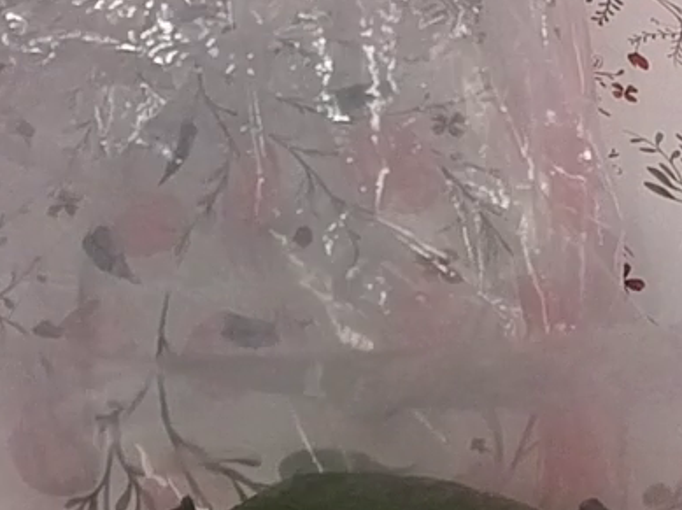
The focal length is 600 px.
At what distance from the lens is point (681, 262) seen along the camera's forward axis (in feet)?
0.531

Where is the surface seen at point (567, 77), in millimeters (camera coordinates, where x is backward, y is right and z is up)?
(-215, 88, 69)

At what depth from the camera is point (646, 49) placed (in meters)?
0.228

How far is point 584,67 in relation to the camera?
22.0 cm

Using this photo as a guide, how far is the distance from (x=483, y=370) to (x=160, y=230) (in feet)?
0.358

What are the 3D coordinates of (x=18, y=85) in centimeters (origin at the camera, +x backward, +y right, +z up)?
(-25.3, -15.7, 8.0)

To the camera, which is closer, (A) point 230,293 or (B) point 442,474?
(B) point 442,474

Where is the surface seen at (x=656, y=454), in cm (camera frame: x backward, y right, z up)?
(-12.9, 7.8, -5.1)

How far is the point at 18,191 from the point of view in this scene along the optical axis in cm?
20.6

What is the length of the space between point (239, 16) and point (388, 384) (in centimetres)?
18.9

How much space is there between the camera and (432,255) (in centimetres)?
17.1

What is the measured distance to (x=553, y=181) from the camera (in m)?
0.184

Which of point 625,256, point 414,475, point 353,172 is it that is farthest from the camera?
point 353,172

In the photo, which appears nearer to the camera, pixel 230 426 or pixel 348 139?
pixel 230 426

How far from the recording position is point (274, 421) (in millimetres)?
146

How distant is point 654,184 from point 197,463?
165 mm

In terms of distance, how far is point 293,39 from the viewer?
0.245 meters

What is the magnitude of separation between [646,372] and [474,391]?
0.048m

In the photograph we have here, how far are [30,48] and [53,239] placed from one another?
0.148m

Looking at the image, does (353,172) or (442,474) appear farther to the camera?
(353,172)

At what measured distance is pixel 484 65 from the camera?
0.733 ft

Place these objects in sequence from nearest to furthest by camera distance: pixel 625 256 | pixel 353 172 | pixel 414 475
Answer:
pixel 414 475, pixel 625 256, pixel 353 172
